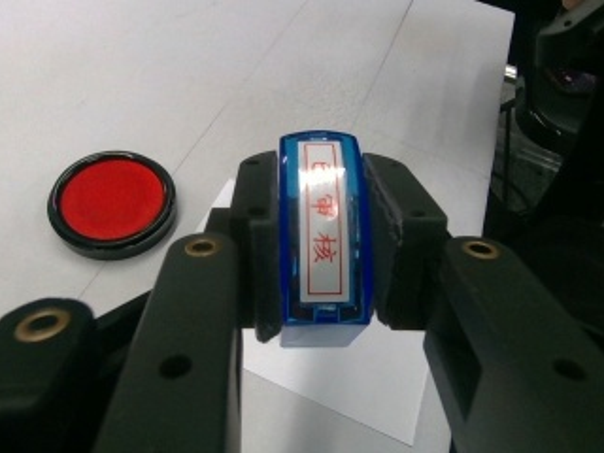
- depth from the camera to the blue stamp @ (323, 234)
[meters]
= 0.093
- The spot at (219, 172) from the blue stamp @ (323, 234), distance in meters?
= 0.186
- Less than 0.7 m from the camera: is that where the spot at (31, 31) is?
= yes
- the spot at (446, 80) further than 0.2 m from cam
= yes
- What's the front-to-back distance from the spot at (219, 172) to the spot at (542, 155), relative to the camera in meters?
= 0.969
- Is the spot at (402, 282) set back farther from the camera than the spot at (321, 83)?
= no
